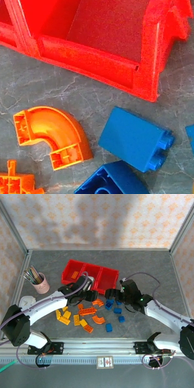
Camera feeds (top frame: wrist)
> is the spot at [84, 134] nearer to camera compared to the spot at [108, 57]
No
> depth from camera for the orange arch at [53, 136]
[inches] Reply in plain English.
From the lens, the orange arch at [53, 136] is about 9.1 in away.
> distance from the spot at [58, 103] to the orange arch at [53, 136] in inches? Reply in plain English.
Taking depth into account, the spot at [58, 103] and the orange arch at [53, 136] are 1.4 in apart.
